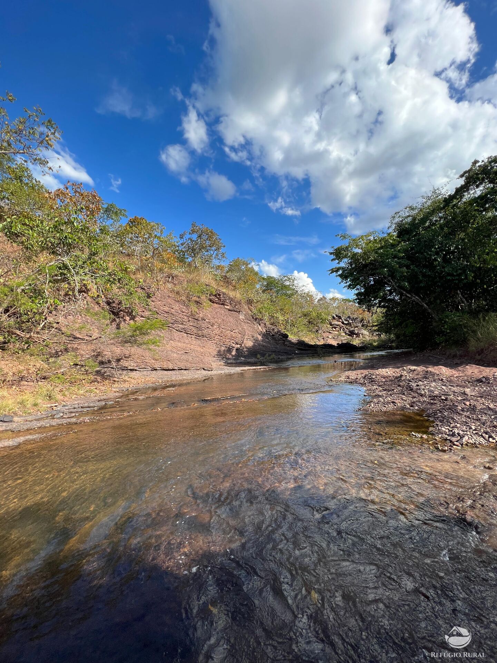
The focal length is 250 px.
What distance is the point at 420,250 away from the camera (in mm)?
14695

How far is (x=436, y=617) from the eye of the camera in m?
1.46

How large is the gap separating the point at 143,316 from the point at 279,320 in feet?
67.3

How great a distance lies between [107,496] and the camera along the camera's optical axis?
300 cm

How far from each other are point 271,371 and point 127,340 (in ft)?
27.6

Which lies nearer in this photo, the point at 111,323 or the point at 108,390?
the point at 108,390

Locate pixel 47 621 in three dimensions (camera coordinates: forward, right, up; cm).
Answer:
(164, -131, -188)

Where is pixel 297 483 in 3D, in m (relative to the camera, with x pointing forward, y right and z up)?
(2.97, 0.58, -1.80)

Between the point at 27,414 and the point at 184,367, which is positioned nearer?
the point at 27,414

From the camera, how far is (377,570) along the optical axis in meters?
1.80

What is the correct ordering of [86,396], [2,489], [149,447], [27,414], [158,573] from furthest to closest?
[86,396] → [27,414] → [149,447] → [2,489] → [158,573]

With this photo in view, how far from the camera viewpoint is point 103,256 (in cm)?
954

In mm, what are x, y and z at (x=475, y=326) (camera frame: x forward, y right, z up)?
(11398, 10297, 211)

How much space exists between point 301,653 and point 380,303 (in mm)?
20160

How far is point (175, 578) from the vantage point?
1.90 m

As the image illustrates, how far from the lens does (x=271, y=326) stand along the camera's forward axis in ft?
90.0

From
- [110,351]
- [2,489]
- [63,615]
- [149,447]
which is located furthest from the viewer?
[110,351]

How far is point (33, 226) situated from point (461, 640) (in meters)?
11.1

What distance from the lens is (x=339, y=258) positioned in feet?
54.9

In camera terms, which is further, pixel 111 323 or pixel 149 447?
pixel 111 323

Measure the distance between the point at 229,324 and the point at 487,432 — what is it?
1898 centimetres

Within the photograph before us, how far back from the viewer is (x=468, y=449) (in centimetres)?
353

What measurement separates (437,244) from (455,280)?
2259 millimetres
